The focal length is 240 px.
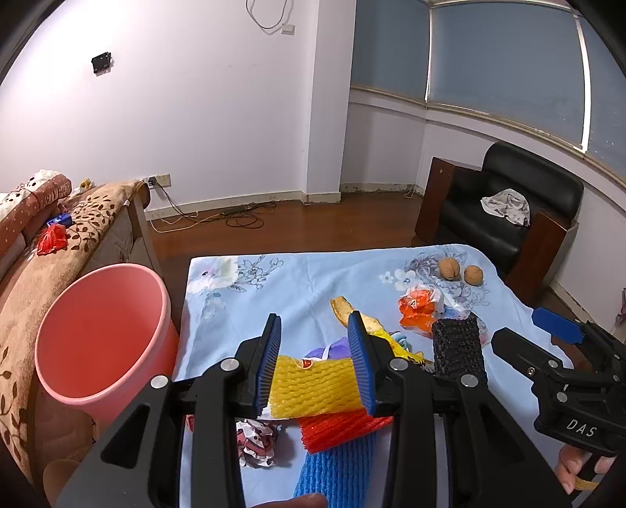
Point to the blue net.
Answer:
(337, 471)

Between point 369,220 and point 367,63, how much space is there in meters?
1.336

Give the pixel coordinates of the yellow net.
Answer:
(317, 385)

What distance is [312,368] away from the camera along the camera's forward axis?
177 millimetres

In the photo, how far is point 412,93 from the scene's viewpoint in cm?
171.5

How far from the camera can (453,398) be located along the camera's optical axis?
6.0 centimetres

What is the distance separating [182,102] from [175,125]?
158 millimetres

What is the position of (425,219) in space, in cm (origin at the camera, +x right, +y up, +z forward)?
(70.0, 24.0, 137.1)

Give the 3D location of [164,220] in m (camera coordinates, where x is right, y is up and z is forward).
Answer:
(-1.061, 0.264, 1.471)

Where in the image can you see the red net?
(340,428)

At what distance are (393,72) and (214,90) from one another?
58.18 inches

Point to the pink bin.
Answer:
(102, 332)

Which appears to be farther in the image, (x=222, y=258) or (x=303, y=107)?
(x=303, y=107)

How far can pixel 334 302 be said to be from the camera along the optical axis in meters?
0.277

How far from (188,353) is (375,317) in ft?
0.725

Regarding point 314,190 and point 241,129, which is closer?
point 241,129

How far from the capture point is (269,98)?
53.13 inches

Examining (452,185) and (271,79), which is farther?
(271,79)

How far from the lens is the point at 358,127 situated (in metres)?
1.778

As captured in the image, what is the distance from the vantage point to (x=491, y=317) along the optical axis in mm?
282

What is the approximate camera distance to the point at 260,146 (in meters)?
1.527

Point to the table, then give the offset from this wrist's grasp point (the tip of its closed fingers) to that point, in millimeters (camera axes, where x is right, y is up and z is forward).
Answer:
(282,285), offset (-41, -2, 188)
